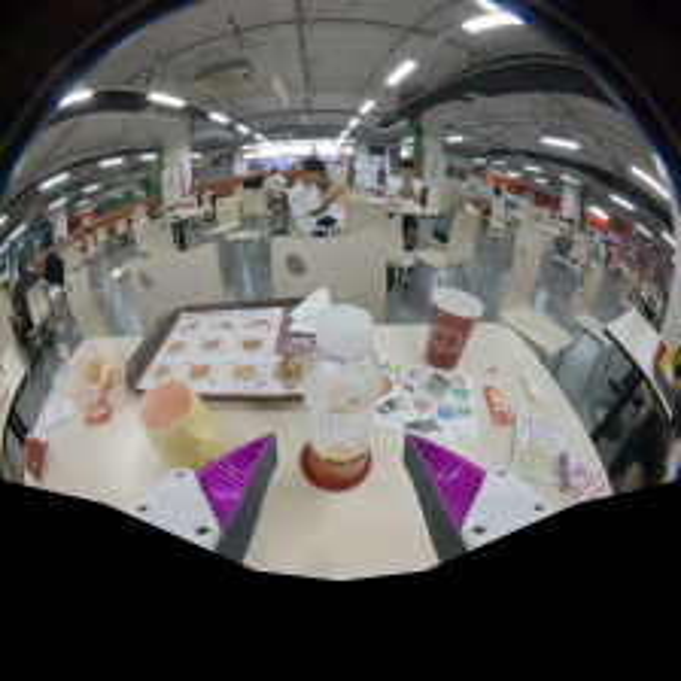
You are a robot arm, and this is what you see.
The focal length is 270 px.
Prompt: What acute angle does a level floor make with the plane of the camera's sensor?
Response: 53°

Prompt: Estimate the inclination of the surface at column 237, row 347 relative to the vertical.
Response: 90°

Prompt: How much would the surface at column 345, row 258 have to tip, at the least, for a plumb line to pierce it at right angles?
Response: 75°

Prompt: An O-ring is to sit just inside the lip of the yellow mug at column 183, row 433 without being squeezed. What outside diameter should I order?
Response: 7.6 cm

